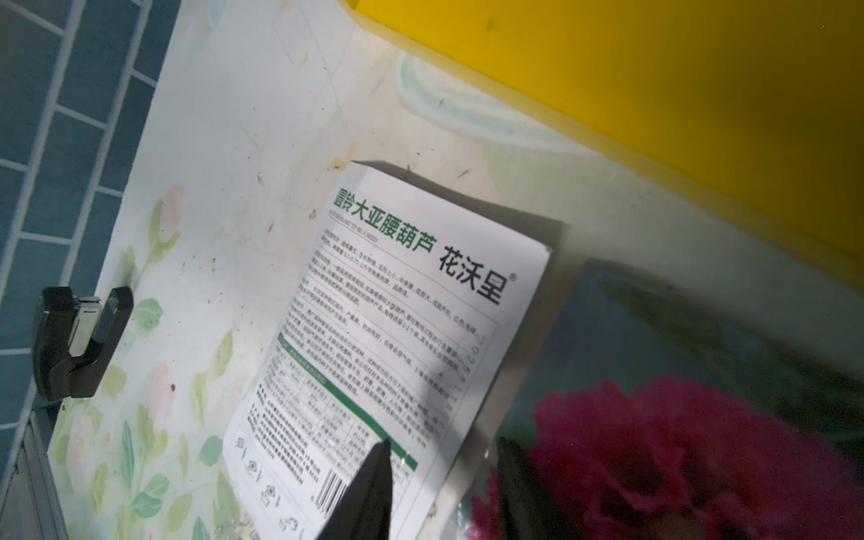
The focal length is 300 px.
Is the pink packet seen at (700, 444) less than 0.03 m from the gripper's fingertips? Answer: no
